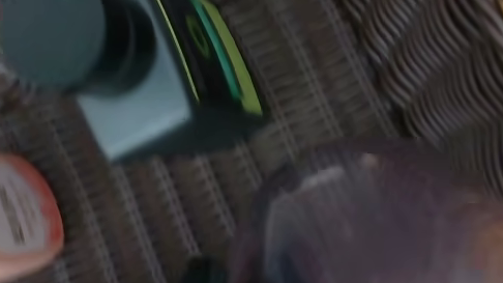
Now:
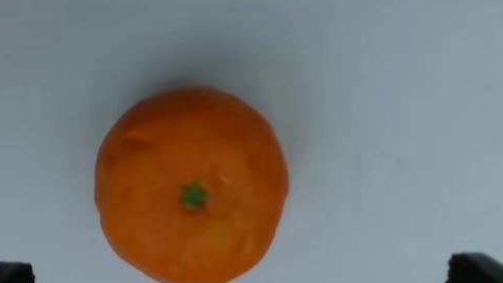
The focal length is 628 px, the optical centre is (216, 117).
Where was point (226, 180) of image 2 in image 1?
out of view
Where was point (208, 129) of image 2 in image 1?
out of view
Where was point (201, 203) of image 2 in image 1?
out of view
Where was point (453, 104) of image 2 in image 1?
out of view
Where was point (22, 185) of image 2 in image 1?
out of view
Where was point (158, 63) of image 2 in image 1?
out of view
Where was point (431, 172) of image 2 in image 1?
out of view
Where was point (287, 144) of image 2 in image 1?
out of view
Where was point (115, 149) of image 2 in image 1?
out of view
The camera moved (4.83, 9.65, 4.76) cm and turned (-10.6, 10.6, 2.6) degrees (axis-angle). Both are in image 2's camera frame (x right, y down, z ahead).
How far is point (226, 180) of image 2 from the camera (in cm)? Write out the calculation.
Match in image 1: out of view, so can't triangulate
Depth ~ 20.2 cm
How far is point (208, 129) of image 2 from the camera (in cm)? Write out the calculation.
Match in image 1: out of view, so can't triangulate
Depth ~ 20.6 cm
